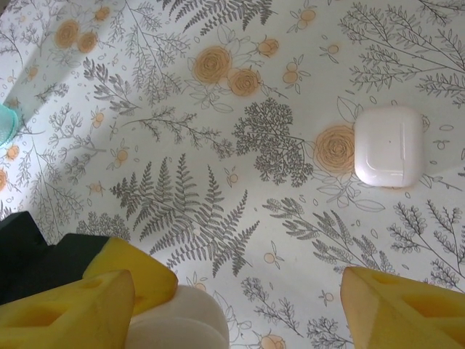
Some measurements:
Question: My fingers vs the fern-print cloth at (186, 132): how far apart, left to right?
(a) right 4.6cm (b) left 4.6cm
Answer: (b)

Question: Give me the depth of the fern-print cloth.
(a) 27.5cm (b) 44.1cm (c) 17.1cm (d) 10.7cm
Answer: (a)

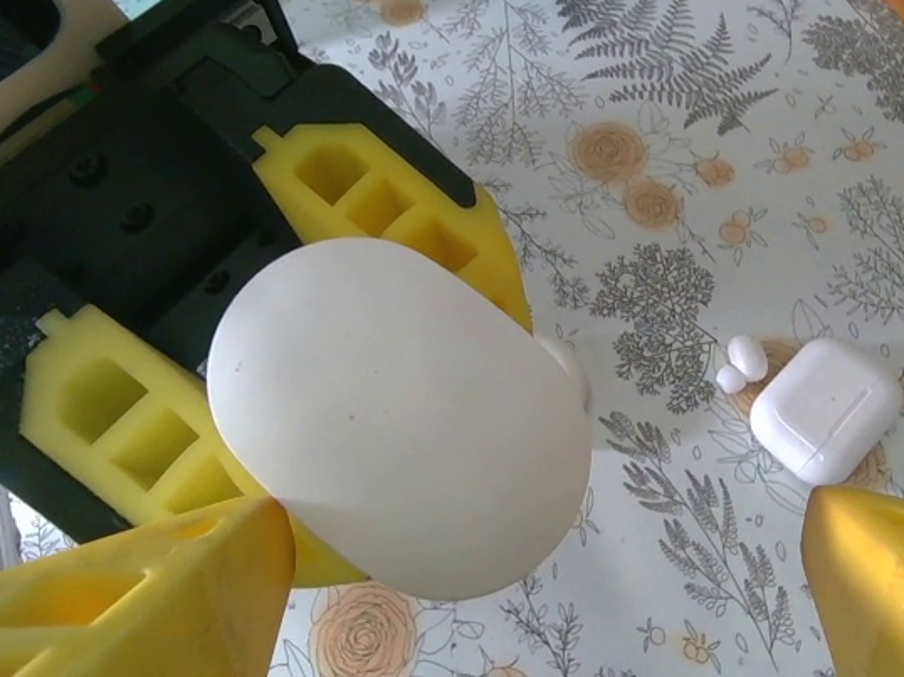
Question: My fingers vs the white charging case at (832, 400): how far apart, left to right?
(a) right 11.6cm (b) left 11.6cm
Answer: (a)

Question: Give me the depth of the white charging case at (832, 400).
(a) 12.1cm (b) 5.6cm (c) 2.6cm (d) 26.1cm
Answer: (d)

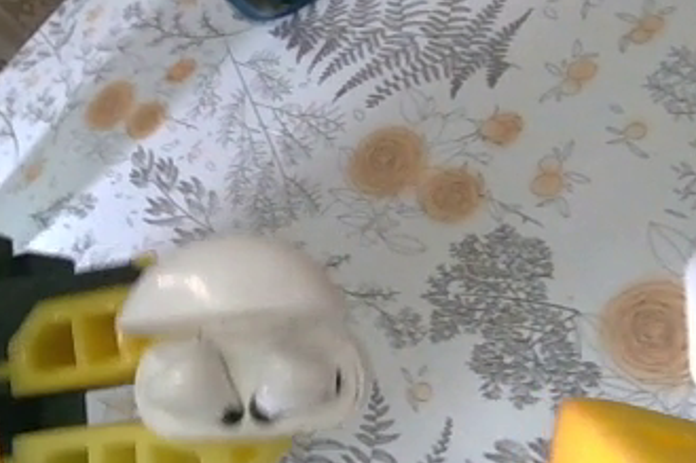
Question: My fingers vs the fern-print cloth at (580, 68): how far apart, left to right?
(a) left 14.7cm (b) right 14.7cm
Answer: (b)

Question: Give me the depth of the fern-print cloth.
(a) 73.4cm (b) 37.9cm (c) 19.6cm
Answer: (b)

